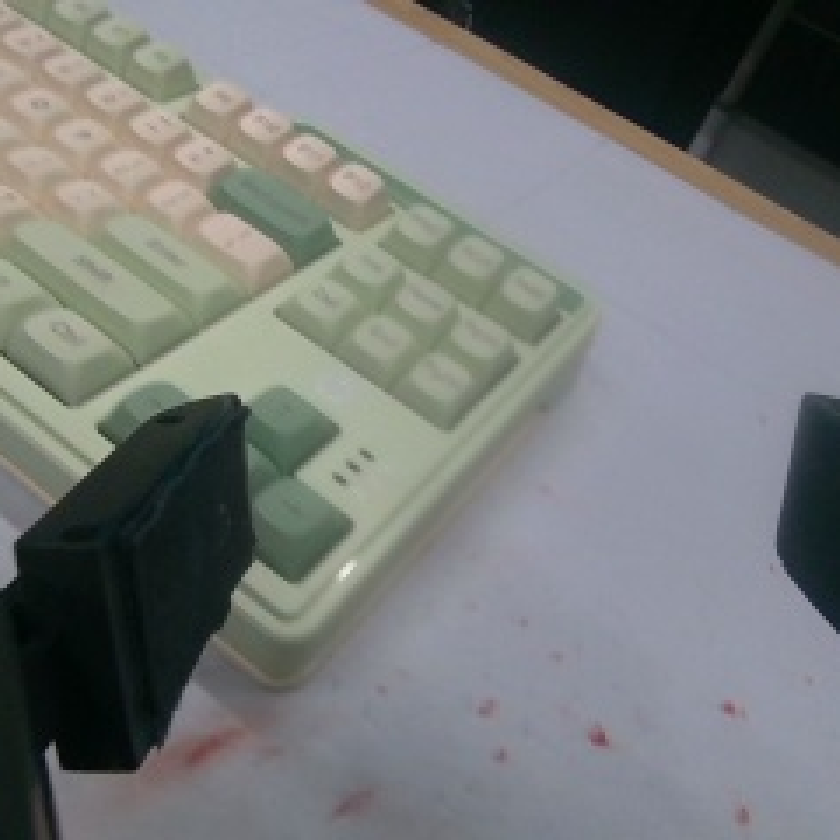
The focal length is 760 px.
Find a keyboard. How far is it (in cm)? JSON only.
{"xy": [99, 246], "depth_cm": 19.6}
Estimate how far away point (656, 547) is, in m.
0.22
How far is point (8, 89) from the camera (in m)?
0.22
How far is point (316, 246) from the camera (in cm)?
21.6
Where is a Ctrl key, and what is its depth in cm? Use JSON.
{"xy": [64, 351], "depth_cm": 16.5}
